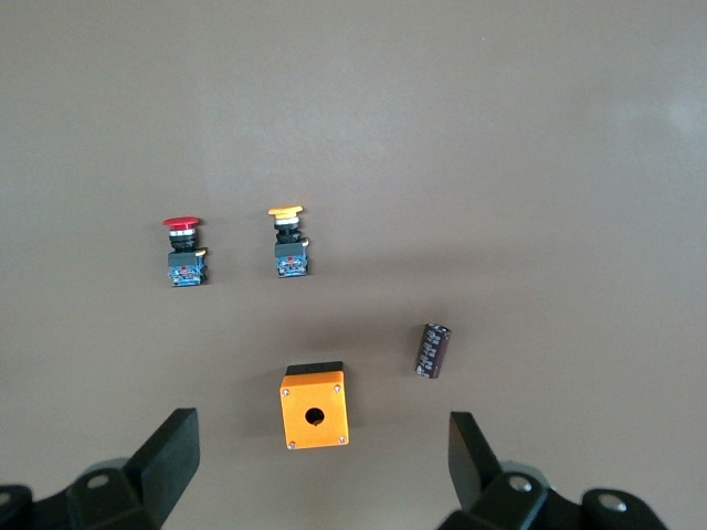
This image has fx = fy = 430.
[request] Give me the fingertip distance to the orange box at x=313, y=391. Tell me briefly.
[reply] About 33.0 cm.
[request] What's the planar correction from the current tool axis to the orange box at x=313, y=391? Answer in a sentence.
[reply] It's 3.5 cm to the left and 11.7 cm down in the gripper's frame.
